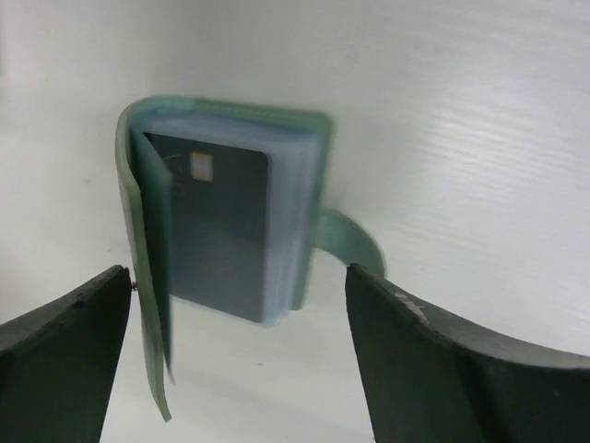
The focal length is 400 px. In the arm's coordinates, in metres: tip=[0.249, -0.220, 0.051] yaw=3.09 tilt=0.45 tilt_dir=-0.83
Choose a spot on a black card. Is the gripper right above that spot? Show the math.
Black card: pixel (220, 173)
Going straight down, the gripper lands at: (251, 246)
Offset right in the picture ≈ -0.012 m
Offset up in the picture ≈ 0.031 m
Picture right, in the arm's axes = (cos(yaw), sin(yaw)) = (cos(3.09), sin(3.09)) = (-0.999, 0.052)
Picture up, in the arm's axes = (-sin(yaw), cos(yaw)) = (-0.052, -0.999)
Move = offset right × picture right + offset up × picture up = -0.012 × (-0.999, 0.052) + 0.031 × (-0.052, -0.999) = (0.010, -0.032) m
Target = tip + move = (0.249, -0.220) + (0.010, -0.032) = (0.259, -0.252) m
Length of the move = √(0.010² + (-0.032)²) = 0.034 m
Lined up (within 0.02 m)? 0.034 ≥ 0.02, so no
